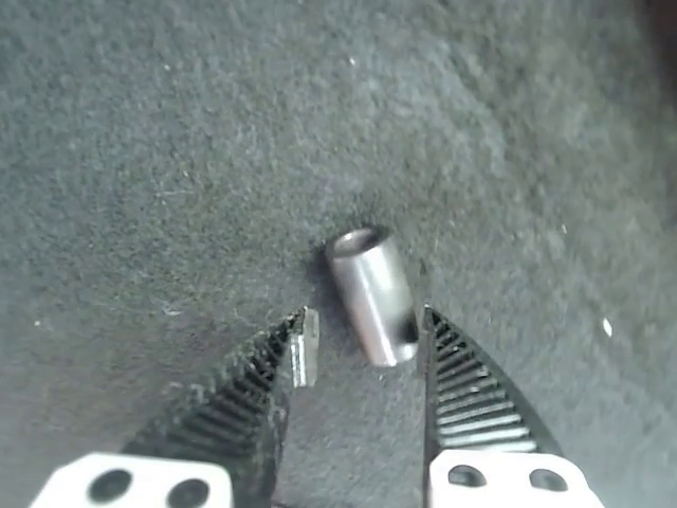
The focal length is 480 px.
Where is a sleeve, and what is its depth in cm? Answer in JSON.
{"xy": [372, 295], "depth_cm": 11.9}
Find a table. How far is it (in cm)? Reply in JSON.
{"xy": [160, 127], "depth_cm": 12.0}
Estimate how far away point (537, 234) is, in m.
0.13
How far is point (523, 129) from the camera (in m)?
0.12
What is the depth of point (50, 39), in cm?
11.2
